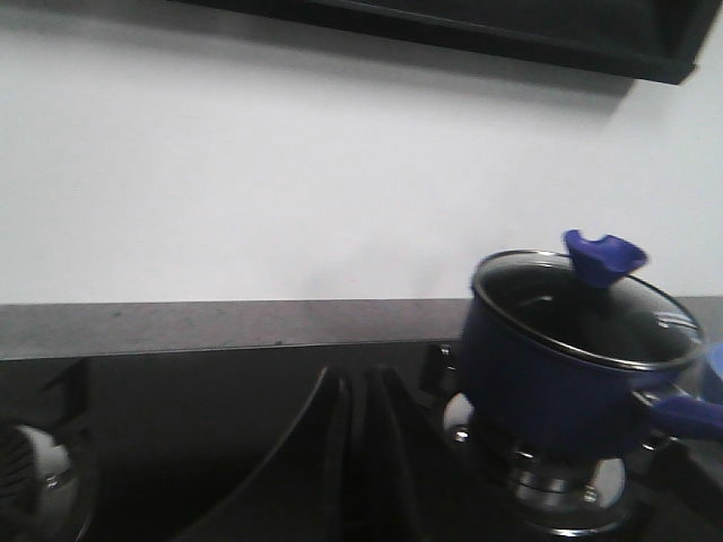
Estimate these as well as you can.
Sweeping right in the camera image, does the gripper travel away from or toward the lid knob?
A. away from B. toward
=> B
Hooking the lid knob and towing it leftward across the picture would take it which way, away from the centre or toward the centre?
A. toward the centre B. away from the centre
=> A
